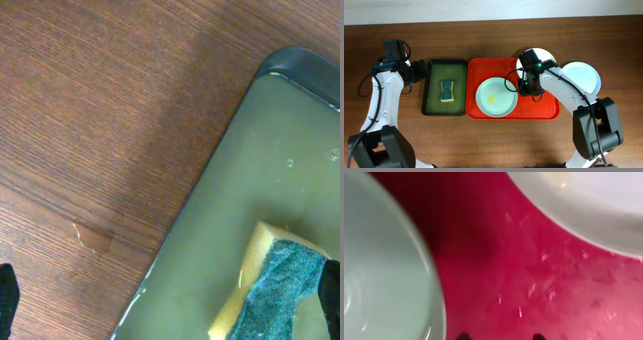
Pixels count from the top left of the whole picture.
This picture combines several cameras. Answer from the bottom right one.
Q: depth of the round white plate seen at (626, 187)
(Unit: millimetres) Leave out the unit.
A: 105
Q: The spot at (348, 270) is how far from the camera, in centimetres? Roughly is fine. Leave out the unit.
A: 14
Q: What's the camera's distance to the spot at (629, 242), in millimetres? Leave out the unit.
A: 104
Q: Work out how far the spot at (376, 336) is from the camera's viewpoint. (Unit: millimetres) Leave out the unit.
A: 155
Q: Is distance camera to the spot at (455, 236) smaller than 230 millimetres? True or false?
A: True
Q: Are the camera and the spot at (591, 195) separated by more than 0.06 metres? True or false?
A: True
